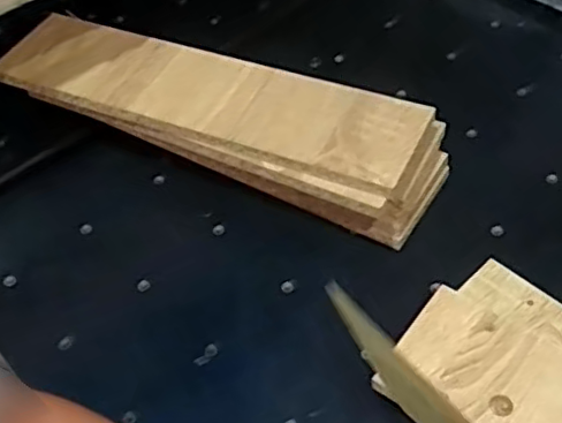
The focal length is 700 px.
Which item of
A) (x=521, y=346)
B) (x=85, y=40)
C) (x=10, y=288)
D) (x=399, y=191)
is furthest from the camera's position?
(x=85, y=40)

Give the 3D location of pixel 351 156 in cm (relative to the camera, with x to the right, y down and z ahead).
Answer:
(5.3, -4.1, 51.9)

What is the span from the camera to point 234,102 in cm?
57.2

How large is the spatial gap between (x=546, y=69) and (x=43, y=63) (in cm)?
47.9

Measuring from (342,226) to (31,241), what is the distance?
26.1 cm

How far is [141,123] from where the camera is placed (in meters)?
0.590

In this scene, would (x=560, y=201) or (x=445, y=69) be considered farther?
(x=445, y=69)

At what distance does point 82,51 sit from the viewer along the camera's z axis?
0.649 meters

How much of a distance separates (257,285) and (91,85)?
0.228 m

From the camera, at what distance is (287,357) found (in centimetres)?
50.0

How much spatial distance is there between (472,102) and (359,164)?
21.0 centimetres

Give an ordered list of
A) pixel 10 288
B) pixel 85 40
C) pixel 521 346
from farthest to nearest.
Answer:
pixel 85 40, pixel 10 288, pixel 521 346

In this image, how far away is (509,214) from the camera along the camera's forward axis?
563 mm

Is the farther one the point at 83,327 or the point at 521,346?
the point at 83,327

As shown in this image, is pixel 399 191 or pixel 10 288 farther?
pixel 10 288

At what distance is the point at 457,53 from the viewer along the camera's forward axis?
0.708 m

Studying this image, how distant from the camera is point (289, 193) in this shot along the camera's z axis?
589 mm

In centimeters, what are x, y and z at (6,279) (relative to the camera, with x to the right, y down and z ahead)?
(-21.9, 5.4, 56.3)

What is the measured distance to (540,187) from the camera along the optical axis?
0.578 metres

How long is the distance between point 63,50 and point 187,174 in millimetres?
163

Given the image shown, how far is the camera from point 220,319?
526 mm

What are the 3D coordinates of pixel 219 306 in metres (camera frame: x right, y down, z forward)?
(-0.047, 0.072, 0.533)

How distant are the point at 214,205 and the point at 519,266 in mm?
255
